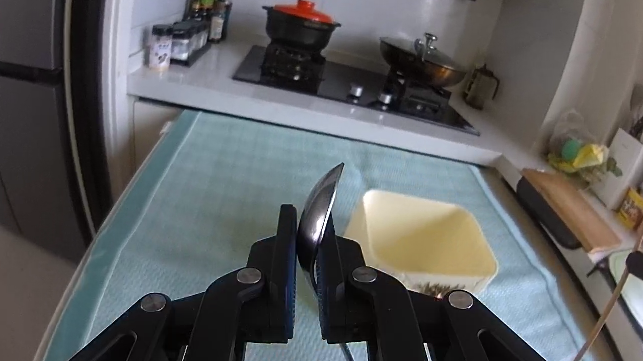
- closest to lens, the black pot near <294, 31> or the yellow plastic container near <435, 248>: The yellow plastic container.
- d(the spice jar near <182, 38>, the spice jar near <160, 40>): 77 mm.
